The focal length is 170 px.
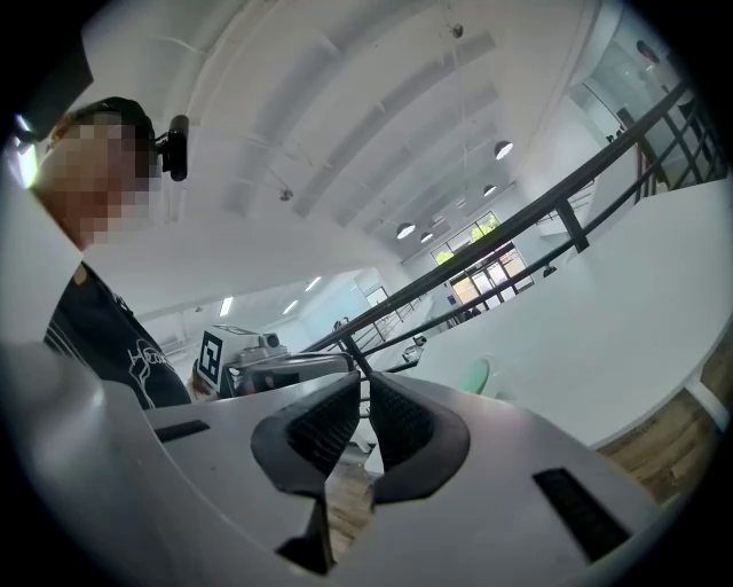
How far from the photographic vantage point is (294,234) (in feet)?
11.545

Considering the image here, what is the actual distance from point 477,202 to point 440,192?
5.445 feet

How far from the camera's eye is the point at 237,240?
2494 millimetres

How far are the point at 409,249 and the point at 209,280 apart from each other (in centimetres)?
620.4

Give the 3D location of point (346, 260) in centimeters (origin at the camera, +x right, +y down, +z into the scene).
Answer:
(-56.9, -84.7, 469.4)

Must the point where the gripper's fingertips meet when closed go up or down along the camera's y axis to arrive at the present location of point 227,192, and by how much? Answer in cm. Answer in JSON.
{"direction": "up", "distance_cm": 165.0}

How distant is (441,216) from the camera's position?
588.3 centimetres

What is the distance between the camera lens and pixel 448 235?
6266 millimetres

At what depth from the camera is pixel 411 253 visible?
6.662 m

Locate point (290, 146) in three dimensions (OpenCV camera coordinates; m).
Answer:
(-1.189, -2.254, 2.087)

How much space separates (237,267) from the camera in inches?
95.10

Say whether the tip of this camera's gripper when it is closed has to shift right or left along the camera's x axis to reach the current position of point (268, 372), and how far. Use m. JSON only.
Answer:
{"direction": "left", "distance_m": 0.095}

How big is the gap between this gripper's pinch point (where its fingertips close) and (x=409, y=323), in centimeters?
519.9

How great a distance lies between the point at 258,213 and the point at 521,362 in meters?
3.949

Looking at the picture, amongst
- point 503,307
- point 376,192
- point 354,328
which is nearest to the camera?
point 503,307

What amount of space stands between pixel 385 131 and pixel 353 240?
3.016 m

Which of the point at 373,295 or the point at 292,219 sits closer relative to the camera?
the point at 292,219

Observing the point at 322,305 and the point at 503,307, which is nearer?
the point at 503,307

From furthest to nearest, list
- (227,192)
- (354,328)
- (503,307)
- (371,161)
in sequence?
(371,161) > (227,192) > (354,328) > (503,307)

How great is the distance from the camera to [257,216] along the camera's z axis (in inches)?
112.74

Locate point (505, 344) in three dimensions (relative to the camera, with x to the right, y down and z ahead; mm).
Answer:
(360, 138, 370)

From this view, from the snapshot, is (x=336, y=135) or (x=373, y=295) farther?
(x=373, y=295)

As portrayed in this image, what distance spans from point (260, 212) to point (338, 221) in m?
2.259

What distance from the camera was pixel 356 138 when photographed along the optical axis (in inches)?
104.70

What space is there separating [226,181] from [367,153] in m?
2.768

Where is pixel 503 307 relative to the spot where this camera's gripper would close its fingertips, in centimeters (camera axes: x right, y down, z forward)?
(53.4, 1.0, 46.2)

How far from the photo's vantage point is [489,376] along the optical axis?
0.250 metres
